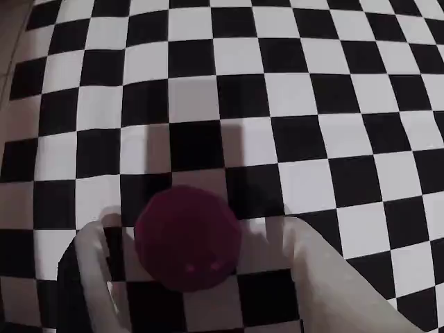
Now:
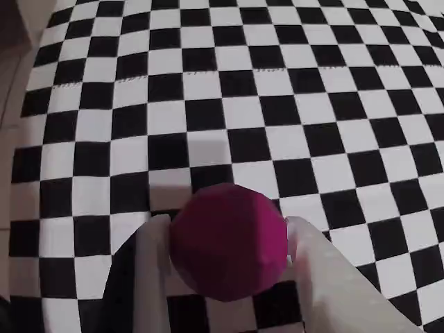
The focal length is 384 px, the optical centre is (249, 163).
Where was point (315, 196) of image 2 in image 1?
[355, 116]
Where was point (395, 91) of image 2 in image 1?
[433, 22]
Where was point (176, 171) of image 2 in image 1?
[200, 80]
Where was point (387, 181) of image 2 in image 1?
[429, 109]
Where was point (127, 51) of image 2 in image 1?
out of view
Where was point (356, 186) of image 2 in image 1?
[399, 110]
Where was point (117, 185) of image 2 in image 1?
[131, 95]
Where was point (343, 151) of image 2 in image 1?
[384, 72]
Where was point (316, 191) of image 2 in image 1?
[357, 111]
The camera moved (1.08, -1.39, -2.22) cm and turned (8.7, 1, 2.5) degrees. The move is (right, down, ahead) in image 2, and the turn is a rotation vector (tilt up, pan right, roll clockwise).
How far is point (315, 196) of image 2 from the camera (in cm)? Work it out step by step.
Same point in image 1: (355, 116)
Lens distortion: too large to triangulate
Depth: about 18.3 cm
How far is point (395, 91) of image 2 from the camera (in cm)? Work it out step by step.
Same point in image 1: (433, 22)
Lens distortion: too large to triangulate
Depth: about 22.0 cm
